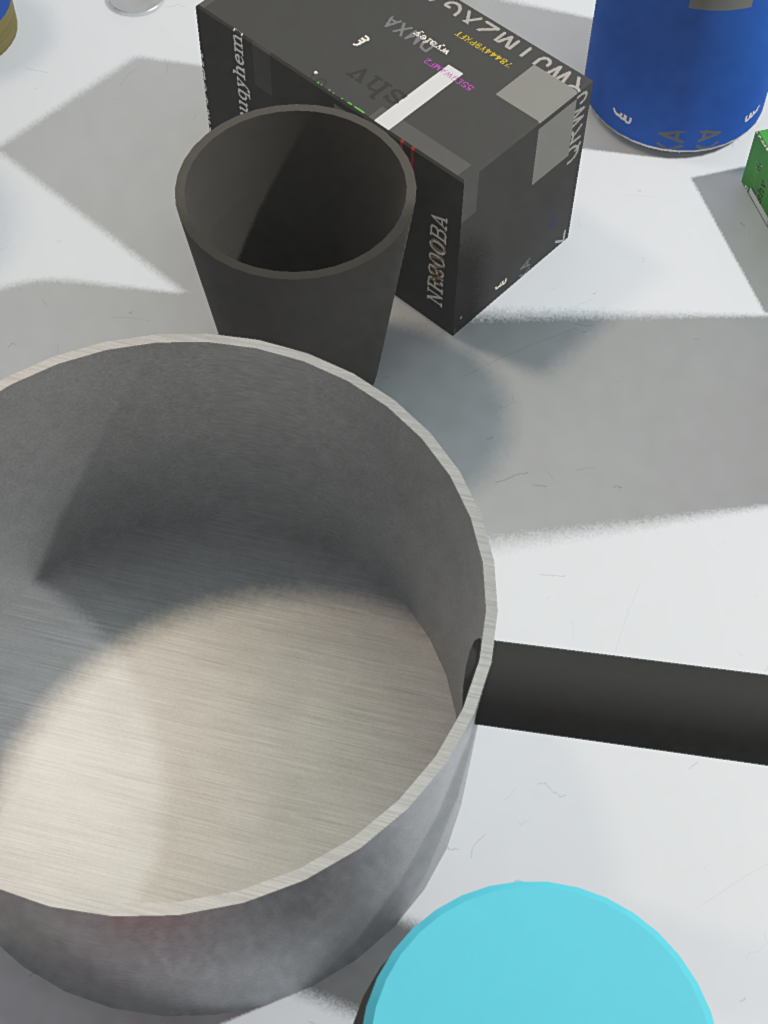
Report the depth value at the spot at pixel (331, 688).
About 47.8 centimetres.
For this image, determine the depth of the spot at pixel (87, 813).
Around 45.5 centimetres.
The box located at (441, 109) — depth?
I'd say 51.2 centimetres.
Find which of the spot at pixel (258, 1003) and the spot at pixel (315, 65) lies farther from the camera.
The spot at pixel (315, 65) is further.
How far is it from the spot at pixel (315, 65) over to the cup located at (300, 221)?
About 5.3 centimetres, straight-line.
